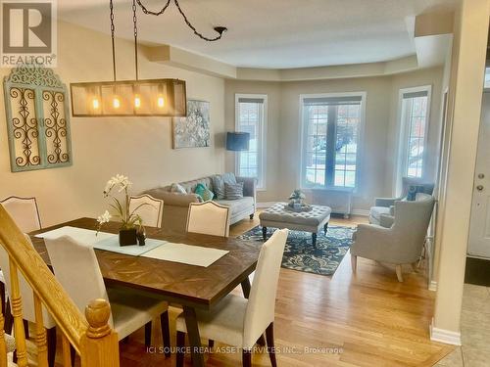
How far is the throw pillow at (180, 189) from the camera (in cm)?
520.3
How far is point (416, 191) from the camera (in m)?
4.758
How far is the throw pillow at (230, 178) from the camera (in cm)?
660.9
